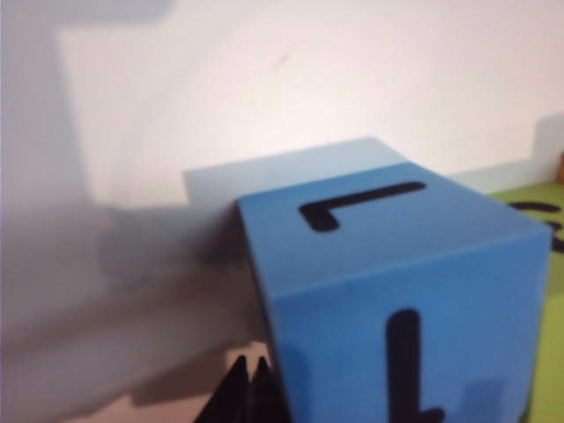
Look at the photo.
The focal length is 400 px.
What's the depth to the spot at pixel x=55, y=247 in cm? Answer: 10.2 centimeters from the camera.
which is nearer, the spot at pixel x=498, y=27 or the spot at pixel x=93, y=27 Answer: The spot at pixel x=93, y=27 is in front.
Is distance camera to the spot at pixel x=389, y=83 smaller than 5 centimeters? Answer: no
how far away is the spot at pixel x=288, y=70 from the camera in this shot
In cm, please. Answer: Estimated at 9.9 centimeters.
How far apart are the spot at pixel x=498, y=27 and the spot at pixel x=55, y=247 in real space, point to point in cm? Answer: About 12.9 centimeters, straight-line.
Find the distance between the spot at pixel x=245, y=391 and the camera. In cm, please. Answer: 8.3 centimeters, roughly.
Between the spot at pixel x=389, y=83 and the spot at pixel x=93, y=27, how far is it in cm? Answer: Best guess: 7.2 centimeters.
